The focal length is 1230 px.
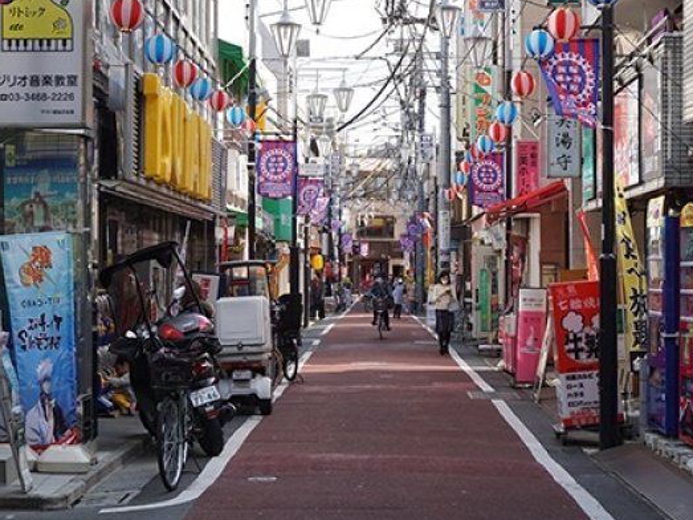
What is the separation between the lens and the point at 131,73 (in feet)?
56.9

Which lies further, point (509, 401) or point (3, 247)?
point (509, 401)

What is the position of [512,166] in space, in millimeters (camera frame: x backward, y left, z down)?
(-31615, -4261, -2403)

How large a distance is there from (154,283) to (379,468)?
1285 cm

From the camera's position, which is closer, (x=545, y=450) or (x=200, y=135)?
(x=545, y=450)

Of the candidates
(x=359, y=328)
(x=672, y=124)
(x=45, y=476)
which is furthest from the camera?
(x=359, y=328)

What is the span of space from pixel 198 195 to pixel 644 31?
8918 millimetres

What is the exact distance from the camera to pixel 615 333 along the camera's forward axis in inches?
538

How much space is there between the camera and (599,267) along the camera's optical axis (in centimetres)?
1378

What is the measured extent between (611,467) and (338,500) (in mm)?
3570

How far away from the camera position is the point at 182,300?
15.2 metres

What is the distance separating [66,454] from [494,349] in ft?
65.5

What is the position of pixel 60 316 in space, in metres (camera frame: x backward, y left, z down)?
(-12.12, 2.80, 0.55)

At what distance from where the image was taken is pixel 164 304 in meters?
23.6

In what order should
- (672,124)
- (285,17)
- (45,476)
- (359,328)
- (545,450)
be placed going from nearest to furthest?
(45,476) → (545,450) → (672,124) → (285,17) → (359,328)

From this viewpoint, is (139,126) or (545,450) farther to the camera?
(139,126)

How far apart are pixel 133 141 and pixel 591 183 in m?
9.39

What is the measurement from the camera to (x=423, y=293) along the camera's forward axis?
212 feet

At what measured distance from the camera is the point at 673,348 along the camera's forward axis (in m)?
13.1

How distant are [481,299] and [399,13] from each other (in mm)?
12381

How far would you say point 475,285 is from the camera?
41862 mm

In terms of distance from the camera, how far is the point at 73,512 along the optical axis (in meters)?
10.1

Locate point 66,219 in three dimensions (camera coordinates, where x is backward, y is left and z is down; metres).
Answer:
(-12.96, 2.93, -0.42)
